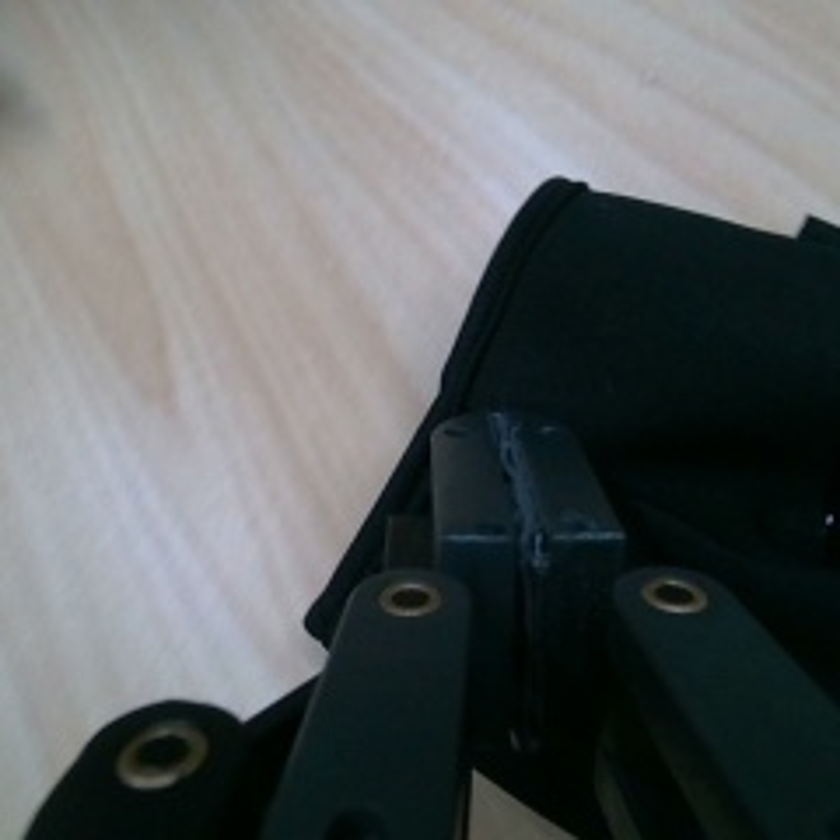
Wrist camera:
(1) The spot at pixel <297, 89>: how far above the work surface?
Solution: 0 mm
